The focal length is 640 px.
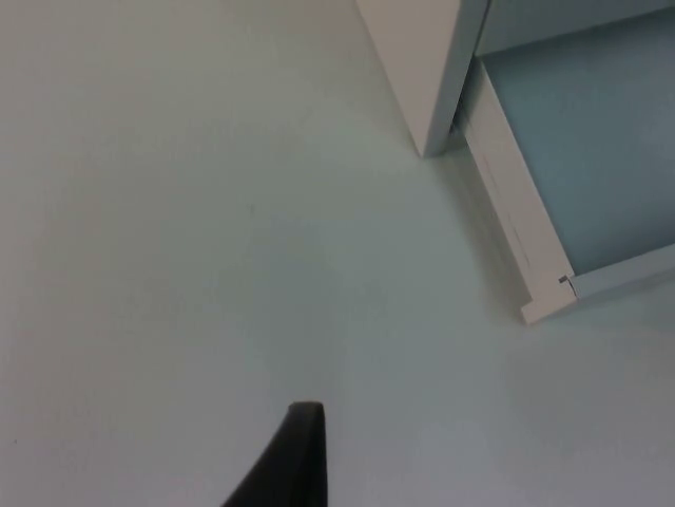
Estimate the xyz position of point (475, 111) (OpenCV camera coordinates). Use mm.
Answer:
(82, -94, 398)

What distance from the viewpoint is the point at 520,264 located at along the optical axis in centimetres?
40.5

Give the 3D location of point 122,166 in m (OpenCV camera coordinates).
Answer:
(-0.146, -0.066, 0.435)

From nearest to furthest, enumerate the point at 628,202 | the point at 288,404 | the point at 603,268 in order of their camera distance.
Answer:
the point at 603,268 → the point at 288,404 → the point at 628,202

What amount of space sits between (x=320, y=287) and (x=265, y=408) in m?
0.081

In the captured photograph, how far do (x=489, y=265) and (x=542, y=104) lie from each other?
0.368ft

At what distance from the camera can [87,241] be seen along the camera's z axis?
413 millimetres

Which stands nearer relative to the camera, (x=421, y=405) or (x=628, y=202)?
(x=421, y=405)

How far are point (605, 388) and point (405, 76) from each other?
0.753 ft

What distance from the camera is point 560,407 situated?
0.379 m

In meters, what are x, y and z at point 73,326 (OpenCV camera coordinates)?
(-0.161, 0.037, 0.391)

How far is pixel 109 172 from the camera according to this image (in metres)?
0.433

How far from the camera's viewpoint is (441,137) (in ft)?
1.378

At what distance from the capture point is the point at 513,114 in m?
0.424

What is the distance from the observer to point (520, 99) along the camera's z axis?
16.25 inches

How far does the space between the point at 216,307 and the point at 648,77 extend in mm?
314

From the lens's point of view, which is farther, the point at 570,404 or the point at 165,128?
the point at 165,128

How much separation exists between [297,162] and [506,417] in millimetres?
211

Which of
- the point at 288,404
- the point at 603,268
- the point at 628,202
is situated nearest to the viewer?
the point at 603,268

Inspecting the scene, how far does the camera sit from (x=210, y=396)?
0.376 meters

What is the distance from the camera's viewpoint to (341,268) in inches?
16.09

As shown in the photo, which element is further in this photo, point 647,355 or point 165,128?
point 165,128

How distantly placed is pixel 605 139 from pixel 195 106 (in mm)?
283
